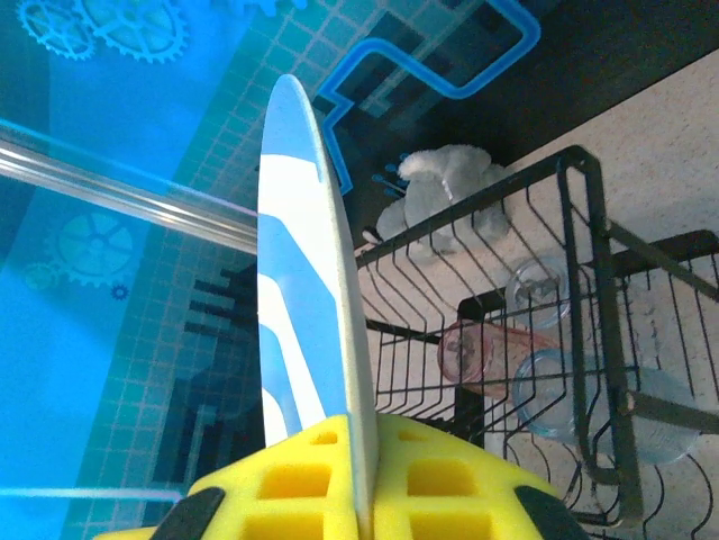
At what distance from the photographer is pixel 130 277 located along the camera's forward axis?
806mm

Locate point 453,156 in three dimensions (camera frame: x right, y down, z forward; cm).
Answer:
(12.2, -15.5, 58.2)

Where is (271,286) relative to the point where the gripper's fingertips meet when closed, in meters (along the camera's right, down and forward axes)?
(-0.045, -0.029, 0.121)

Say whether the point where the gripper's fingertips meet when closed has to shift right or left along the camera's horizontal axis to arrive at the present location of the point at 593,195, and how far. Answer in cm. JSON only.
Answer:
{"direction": "right", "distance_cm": 13.1}

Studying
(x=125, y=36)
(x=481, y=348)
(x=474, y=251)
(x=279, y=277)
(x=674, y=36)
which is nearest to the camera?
(x=279, y=277)

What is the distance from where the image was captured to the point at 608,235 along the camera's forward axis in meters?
0.239

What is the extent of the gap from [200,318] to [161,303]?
0.256ft

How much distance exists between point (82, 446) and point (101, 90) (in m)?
0.546

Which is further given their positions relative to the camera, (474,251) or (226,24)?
(474,251)

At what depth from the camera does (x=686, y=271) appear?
29.3 centimetres

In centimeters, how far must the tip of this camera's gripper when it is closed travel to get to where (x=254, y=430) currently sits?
83.8

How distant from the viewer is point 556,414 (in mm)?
308

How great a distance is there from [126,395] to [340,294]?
817mm

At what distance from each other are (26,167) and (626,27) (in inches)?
35.02

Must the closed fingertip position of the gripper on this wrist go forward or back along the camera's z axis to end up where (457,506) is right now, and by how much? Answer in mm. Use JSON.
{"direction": "back", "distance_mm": 35}

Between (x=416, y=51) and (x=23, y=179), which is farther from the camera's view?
(x=23, y=179)

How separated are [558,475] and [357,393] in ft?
1.508

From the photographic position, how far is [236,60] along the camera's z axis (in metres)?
0.531

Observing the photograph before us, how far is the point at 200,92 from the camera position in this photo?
58.6 cm

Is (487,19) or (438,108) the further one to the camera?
(438,108)

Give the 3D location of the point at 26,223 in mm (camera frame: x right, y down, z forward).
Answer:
(-565, -86, 735)

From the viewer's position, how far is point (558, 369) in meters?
0.316

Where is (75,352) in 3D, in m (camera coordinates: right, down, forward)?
(-0.477, 0.130, 0.728)

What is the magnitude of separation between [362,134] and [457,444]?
603 mm

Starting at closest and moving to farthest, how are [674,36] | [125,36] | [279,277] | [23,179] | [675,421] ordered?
[279,277], [675,421], [674,36], [125,36], [23,179]

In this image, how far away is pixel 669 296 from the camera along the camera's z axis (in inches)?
15.91

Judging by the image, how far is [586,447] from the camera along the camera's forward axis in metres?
0.189
